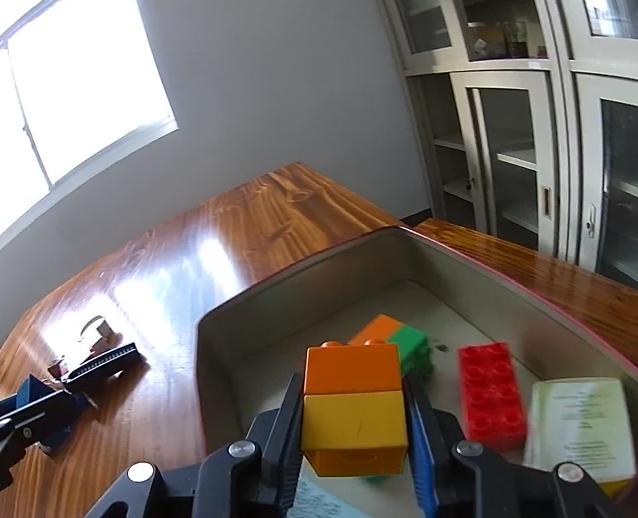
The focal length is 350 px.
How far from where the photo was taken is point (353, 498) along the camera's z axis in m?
0.149

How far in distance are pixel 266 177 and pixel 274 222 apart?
355mm

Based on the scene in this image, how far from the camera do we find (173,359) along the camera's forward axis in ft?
1.036

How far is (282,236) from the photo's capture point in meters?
0.481

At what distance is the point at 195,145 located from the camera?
1.285m

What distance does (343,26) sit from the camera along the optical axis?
1223 mm

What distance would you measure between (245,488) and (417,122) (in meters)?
1.603

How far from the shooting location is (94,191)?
4.016 feet

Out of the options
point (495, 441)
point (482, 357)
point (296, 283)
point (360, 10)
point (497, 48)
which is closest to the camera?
point (495, 441)

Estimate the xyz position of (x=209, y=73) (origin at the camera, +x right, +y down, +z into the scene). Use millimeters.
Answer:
(-445, -745, 1184)

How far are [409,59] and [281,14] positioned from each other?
56.4 centimetres

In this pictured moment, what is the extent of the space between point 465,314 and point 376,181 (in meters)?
1.381

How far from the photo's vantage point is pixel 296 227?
49.2 cm

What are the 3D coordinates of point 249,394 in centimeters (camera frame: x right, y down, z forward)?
(-5.4, 10.0, 24.0)

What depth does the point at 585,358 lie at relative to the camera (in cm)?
12.7

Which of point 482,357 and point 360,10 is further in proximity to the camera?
point 360,10

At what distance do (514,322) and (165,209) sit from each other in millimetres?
1416

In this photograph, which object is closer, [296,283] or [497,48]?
[296,283]

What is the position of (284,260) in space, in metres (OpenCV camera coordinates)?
(-0.042, 0.002, 0.415)

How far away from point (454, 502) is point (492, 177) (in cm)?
130.4

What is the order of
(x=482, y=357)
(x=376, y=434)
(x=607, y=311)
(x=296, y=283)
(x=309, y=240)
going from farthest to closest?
(x=607, y=311), (x=309, y=240), (x=296, y=283), (x=482, y=357), (x=376, y=434)

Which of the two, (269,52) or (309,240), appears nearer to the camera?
(309,240)

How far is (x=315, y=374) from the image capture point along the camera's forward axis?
0.360 feet
